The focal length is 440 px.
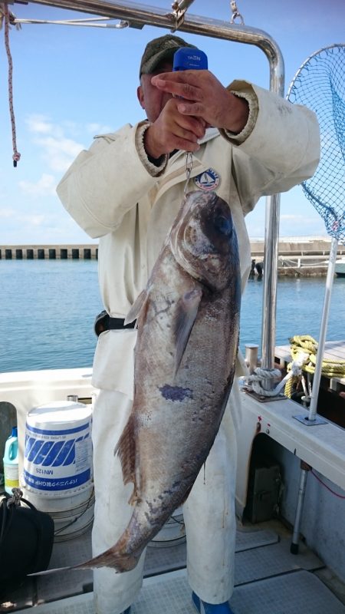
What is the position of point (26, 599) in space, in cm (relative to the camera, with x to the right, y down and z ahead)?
(-101, 202, 302)

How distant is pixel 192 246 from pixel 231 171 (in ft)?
2.76

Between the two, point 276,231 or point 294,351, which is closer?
point 276,231

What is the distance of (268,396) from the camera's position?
3.81 metres

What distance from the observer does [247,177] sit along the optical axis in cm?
246

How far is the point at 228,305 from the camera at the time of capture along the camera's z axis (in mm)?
1891

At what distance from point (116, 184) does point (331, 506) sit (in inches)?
114

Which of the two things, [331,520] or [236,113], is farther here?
[331,520]

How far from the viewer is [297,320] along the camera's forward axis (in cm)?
2448

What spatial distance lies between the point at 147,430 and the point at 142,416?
0.06 metres

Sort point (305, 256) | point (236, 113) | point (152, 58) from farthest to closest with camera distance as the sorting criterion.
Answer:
point (305, 256)
point (152, 58)
point (236, 113)

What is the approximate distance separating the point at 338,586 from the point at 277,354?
2252 millimetres

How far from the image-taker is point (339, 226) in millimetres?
3418

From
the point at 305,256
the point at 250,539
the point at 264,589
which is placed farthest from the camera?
the point at 305,256

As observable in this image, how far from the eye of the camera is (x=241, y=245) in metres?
2.49

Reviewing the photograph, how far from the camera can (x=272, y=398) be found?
3801 millimetres

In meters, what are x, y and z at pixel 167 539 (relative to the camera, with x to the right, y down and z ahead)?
(-0.04, 1.93, 3.63)

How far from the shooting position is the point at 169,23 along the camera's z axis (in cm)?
279

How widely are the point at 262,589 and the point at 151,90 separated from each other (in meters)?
3.31

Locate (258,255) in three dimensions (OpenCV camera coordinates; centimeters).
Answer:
(922, -553, 4675)

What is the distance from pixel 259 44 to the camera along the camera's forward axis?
321 centimetres

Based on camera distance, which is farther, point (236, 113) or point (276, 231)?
point (276, 231)

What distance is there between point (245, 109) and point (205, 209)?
450 millimetres
